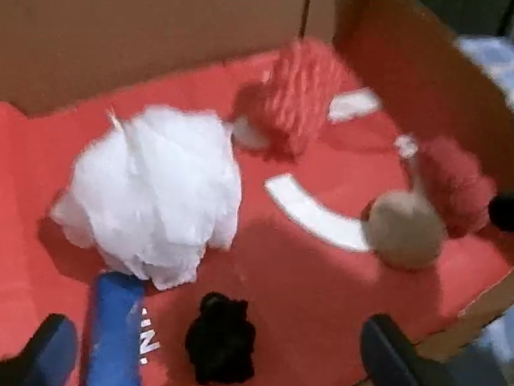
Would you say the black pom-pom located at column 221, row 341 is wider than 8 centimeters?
No.
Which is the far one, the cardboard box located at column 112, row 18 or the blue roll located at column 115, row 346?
The cardboard box.
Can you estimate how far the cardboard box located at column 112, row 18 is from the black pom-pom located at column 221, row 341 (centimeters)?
21.5 centimeters.
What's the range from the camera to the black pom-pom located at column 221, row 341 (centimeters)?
18.3 centimeters.
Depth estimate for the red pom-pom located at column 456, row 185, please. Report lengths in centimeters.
24.2 centimeters.
